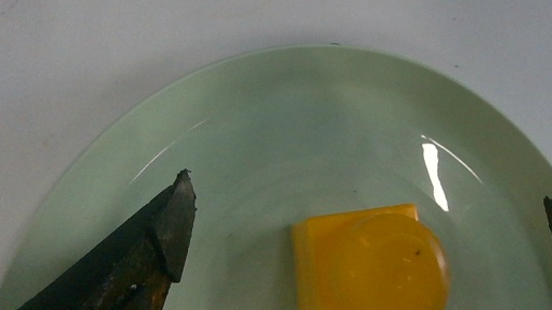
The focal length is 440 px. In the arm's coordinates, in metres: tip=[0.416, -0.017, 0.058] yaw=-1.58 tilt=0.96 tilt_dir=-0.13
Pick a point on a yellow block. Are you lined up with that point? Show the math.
Yellow block: at (375, 277)
Going straight down, the gripper lands at: (366, 202)
Offset right in the image ≈ 0.000 m
Offset up in the image ≈ -0.016 m
Image right, in the arm's axes = (cos(yaw), sin(yaw)) = (cos(-1.58), sin(-1.58)) = (-0.009, -1.000)
Image up, in the arm's axes = (-sin(yaw), cos(yaw)) = (1.000, -0.009)
Move = offset right * image right + offset up * image up = 0.000 * (-0.009, -1.000) + (-0.016) * (1.000, -0.009) = (-0.016, 0.000) m
Target = tip + move = (0.416, -0.017) + (-0.016, 0.000) = (0.400, -0.017) m
Distance to move = sqrt((-0.016)^2 + 0.000^2) = 0.016 m
Lined up (within 0.02 m)? 0.016 < 0.02, so yes
